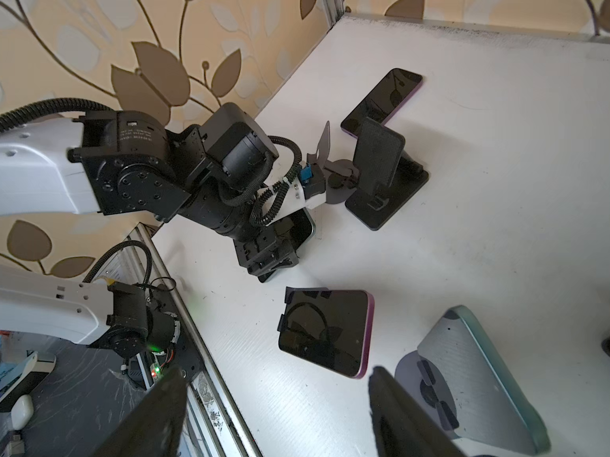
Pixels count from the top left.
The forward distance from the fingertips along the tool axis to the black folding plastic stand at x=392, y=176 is 272 millimeters.
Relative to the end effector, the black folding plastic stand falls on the right.
